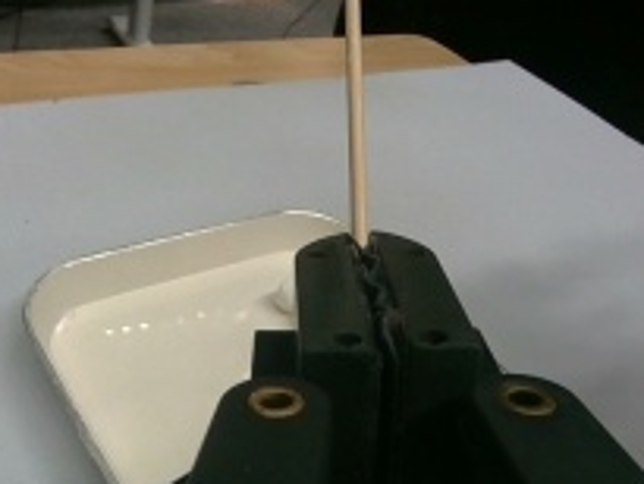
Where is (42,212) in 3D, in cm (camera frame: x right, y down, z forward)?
(-12.2, -1.3, 29.2)

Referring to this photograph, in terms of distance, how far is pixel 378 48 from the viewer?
23.22 inches

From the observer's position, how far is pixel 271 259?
12.03 inches

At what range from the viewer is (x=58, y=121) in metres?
0.35

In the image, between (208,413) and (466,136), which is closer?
(208,413)

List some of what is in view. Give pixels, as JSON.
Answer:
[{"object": "thin wooden skewer", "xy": [353, 55]}]

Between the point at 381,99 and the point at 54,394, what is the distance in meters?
0.32

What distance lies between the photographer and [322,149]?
1.305 ft

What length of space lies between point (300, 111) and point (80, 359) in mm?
240

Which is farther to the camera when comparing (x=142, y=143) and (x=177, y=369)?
(x=142, y=143)

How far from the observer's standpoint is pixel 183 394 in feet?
0.77

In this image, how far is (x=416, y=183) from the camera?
397mm

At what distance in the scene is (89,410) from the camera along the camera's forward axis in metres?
0.22

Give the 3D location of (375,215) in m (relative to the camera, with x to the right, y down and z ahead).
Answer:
(0.028, -0.014, 0.362)

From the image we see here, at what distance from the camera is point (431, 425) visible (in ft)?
0.23

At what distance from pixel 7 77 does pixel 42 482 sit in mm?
291

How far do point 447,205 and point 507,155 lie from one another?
0.09m

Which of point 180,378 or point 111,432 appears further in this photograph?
point 180,378
